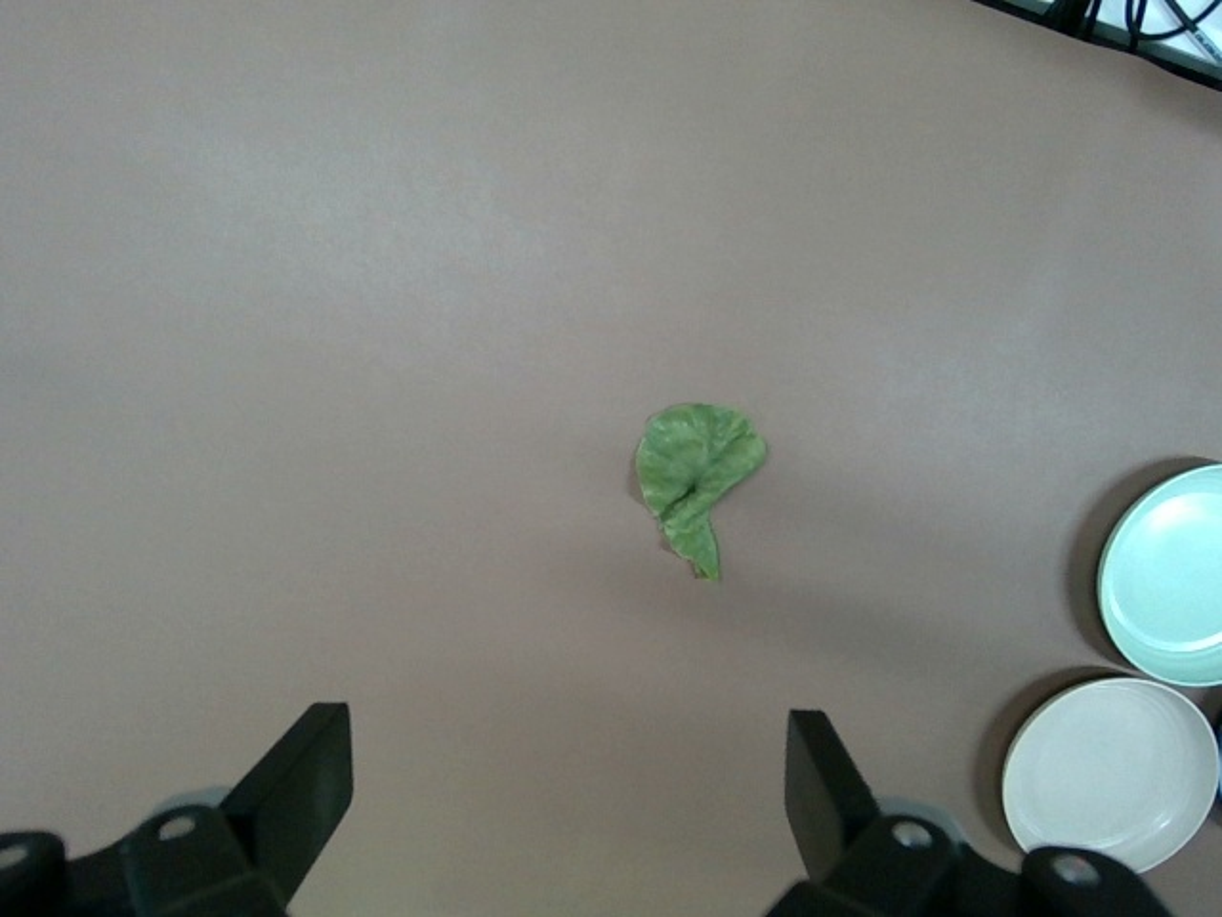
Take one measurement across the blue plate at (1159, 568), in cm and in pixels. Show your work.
Real span ≈ 17.1 cm
Opposite edges: (1159, 486), (1159, 677)
Span in pixels = 677 − 486 = 191 px
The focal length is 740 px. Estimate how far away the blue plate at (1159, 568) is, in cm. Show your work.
Distance = focal length × real span ÷ span in pixels = 740 × 17.1 ÷ 191 = 66.3 cm
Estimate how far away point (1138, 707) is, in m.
0.660
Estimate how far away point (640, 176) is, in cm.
58.2
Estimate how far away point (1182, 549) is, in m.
0.644
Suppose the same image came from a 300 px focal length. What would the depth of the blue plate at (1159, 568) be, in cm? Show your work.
Distance = focal length × real span ÷ span in pixels = 300 × 17.1 ÷ 191 = 26.9 cm
